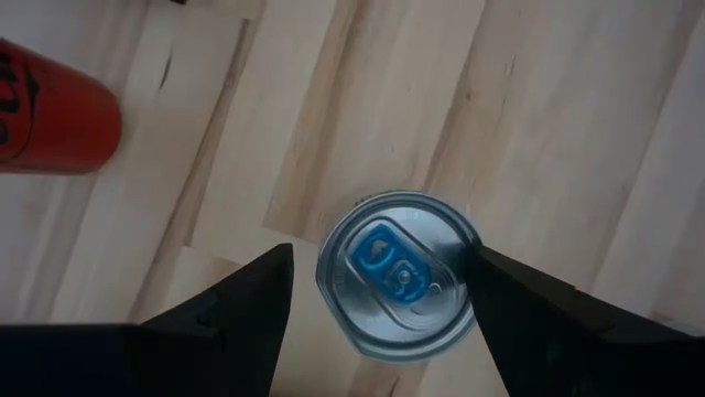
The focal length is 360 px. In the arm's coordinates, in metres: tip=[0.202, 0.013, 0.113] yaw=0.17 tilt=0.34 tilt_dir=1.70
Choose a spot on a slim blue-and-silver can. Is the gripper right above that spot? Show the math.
Slim blue-and-silver can: at (399, 275)
Where the gripper would land: (386, 262)
Offset right in the image ≈ 0.003 m
Offset up in the image ≈ -0.004 m
Image right, in the arm's axes = (cos(yaw), sin(yaw)) = (cos(0.17), sin(0.17)) = (0.986, 0.169)
Image up, in the arm's axes = (-sin(yaw), cos(yaw)) = (-0.169, 0.986)
Move = offset right · image right + offset up · image up = 0.003 · (0.986, 0.169) + (-0.004) · (-0.169, 0.986) = (0.004, -0.003) m
Goal = tip + move = (0.202, 0.013) + (0.004, -0.003) = (0.206, 0.010) m
Length of the move = √(0.004² + (-0.003)²) = 0.005 m
Lined up (within 0.02 m)? 0.005 < 0.02, so yes
